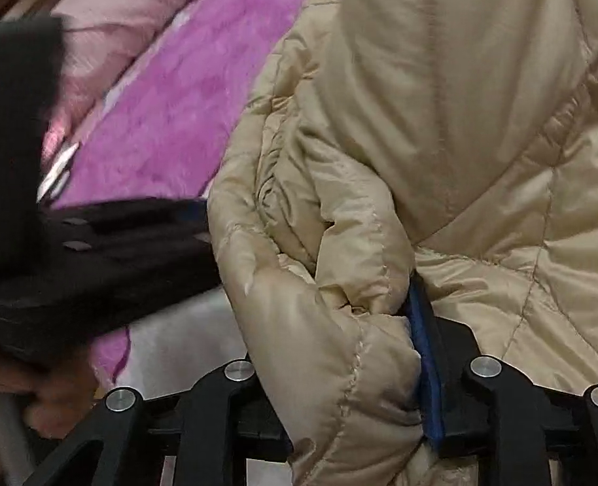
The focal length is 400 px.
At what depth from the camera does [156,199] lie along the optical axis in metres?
0.202

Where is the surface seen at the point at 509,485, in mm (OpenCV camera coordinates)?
(30, 38, 46)

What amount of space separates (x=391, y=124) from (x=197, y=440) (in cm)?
9.2

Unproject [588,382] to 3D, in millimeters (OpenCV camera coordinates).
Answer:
(73, 39, 79)

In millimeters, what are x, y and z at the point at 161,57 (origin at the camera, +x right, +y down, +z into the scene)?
(-271, -336, 662)

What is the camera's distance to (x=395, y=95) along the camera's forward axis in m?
0.104

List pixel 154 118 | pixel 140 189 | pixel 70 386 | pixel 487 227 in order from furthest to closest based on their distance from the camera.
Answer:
pixel 154 118 > pixel 140 189 > pixel 70 386 > pixel 487 227

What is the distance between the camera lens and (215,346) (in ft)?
0.876

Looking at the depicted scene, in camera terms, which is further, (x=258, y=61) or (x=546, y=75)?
(x=258, y=61)

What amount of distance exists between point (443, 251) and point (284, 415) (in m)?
0.073

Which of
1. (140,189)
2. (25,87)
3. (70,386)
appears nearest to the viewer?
(25,87)

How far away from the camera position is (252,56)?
1.538 feet

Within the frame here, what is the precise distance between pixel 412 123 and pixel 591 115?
60 millimetres

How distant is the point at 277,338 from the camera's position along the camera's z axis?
79 millimetres

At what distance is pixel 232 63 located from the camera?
19.27 inches

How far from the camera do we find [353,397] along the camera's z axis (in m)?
0.071

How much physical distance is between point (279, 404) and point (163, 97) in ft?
1.887

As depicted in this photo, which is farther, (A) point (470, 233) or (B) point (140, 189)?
(B) point (140, 189)

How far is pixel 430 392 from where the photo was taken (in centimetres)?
7.3

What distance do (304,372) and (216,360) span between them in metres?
0.203

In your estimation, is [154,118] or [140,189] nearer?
[140,189]

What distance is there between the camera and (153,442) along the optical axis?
2.79 inches

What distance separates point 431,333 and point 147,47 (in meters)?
0.877
